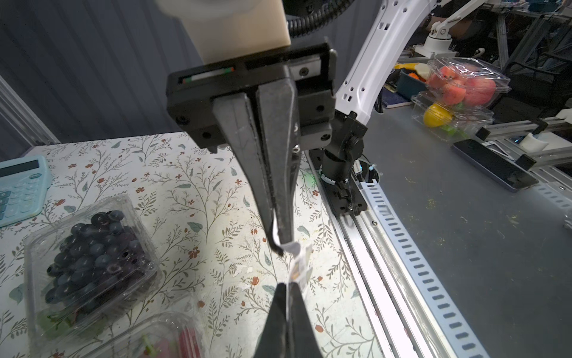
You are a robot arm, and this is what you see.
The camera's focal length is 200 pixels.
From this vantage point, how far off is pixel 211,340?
260 mm
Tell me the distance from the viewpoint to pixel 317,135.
150 mm
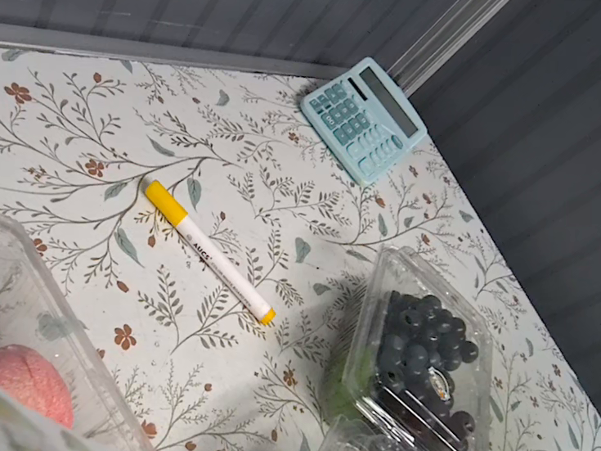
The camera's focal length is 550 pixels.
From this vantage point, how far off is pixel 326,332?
491 mm
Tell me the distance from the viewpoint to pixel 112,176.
417 mm
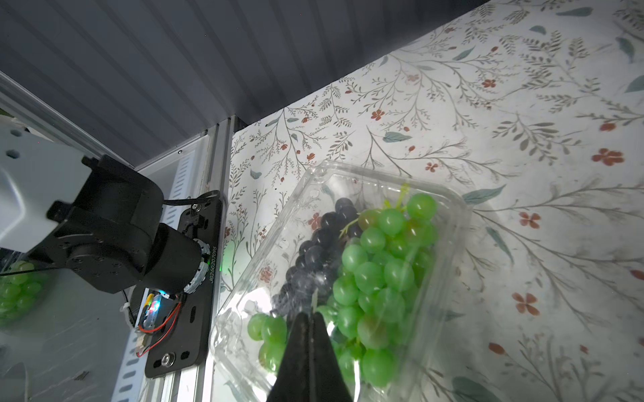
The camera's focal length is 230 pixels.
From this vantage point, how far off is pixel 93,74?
383 mm
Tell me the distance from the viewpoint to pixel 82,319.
318 mm
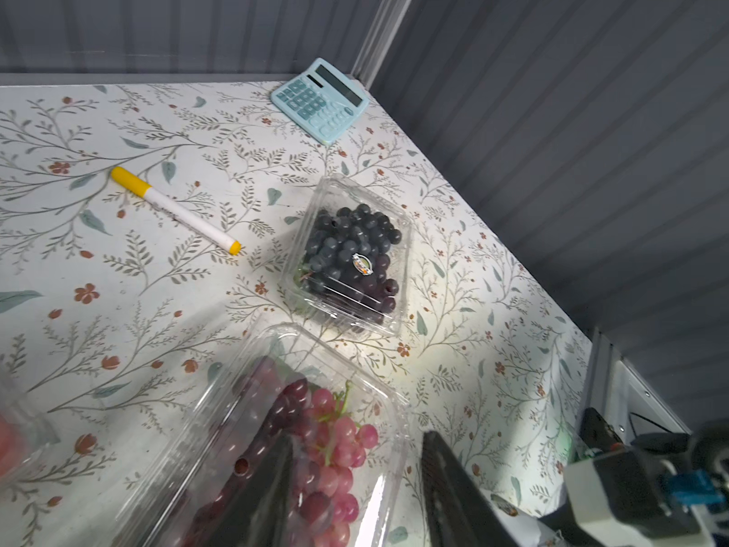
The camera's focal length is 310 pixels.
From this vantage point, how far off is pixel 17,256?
237 mm
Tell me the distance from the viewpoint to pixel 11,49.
316 mm
